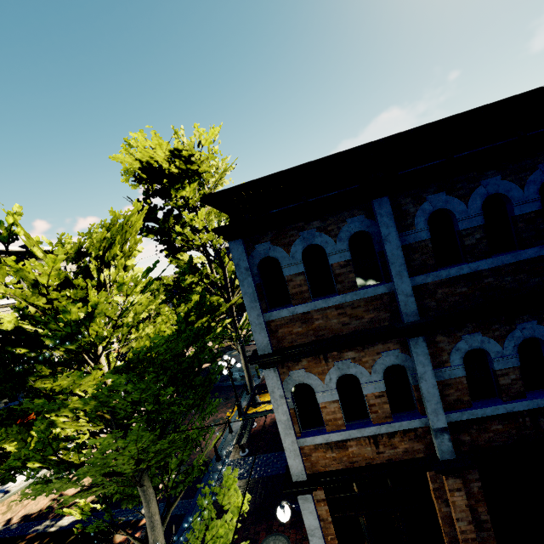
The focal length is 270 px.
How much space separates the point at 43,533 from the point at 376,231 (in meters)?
17.2

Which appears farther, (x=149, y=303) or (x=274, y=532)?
(x=274, y=532)

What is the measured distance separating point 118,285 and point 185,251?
35.4 ft

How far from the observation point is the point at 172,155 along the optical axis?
1213cm

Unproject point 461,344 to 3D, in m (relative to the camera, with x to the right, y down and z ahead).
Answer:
(3.72, 1.42, 5.33)

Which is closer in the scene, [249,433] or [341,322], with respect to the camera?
[341,322]

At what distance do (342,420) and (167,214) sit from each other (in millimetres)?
10160

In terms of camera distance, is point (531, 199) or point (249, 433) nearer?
point (531, 199)

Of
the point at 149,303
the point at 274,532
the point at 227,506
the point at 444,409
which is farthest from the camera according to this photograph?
the point at 274,532

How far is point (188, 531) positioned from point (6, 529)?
31.3 ft

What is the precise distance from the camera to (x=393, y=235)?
5.25 m

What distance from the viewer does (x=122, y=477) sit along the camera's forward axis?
18.9ft

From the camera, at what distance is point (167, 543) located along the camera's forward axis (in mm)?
9180

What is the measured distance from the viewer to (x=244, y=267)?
5.70m

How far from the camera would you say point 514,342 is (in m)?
5.20

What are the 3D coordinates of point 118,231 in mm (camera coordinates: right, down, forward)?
(-3470, -913, 6152)

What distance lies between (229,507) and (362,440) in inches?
128

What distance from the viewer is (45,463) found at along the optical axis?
514 cm

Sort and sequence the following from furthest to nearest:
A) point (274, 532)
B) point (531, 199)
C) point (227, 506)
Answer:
point (274, 532) > point (227, 506) > point (531, 199)

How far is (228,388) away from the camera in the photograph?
2058cm

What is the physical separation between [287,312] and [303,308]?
0.35 meters

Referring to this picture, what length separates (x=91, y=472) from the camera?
4.79 m

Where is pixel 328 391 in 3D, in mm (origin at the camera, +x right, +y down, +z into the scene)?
(1189, 2513, 5723)
